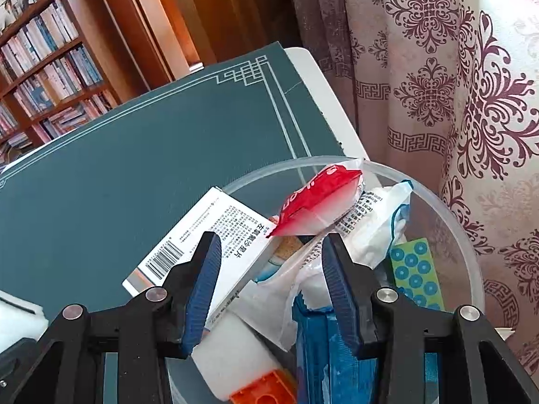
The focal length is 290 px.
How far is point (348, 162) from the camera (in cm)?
21.8
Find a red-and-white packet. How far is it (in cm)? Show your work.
Position in the image: (323, 199)
Edges: (304, 185), (334, 222)
Size in the image = √((334 - 304)² + (222 - 185)²) = 48 px
Real size ≈ 2.8 cm
Depth = focal length · real size / size in the image = 290 · 2.8 / 48 = 16.9 cm
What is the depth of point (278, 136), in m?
0.313
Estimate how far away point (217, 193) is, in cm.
21.1
